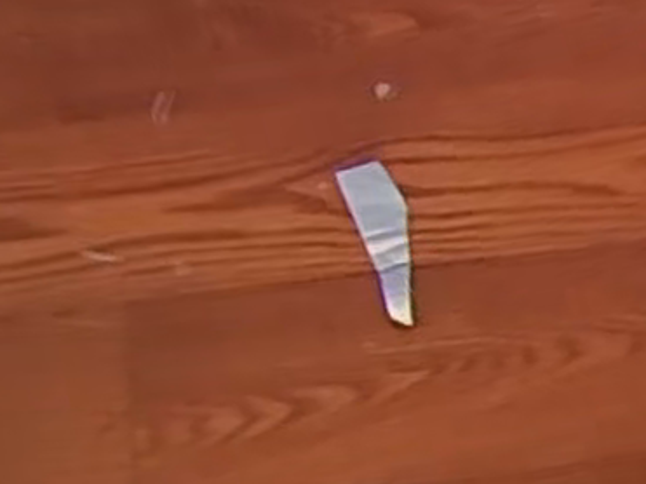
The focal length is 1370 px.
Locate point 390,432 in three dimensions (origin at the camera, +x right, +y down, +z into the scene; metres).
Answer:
(0.038, 0.106, 0.762)

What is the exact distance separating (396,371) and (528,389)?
7.7 cm

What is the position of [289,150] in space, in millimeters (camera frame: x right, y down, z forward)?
(-20, -58, 884)

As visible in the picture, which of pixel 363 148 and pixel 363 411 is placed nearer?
pixel 363 411

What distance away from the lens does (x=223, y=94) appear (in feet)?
3.017

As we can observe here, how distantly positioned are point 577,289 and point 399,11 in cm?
25.0

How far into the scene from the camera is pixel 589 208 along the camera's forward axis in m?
0.849

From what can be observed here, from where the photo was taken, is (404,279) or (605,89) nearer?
(404,279)

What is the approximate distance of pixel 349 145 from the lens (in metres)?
0.884

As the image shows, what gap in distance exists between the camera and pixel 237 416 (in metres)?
0.774

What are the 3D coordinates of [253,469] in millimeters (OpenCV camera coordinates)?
(-38, 124, 756)

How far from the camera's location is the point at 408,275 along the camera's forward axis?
826 mm

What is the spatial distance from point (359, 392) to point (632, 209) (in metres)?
0.215

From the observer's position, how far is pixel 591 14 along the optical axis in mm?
943

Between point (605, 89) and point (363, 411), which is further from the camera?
point (605, 89)

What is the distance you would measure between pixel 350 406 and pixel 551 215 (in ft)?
0.600

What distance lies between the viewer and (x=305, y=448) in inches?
29.95

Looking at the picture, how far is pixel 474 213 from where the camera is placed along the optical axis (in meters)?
0.851

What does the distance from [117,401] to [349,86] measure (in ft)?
0.876

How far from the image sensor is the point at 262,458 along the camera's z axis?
29.87 inches

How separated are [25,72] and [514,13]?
32.7 centimetres
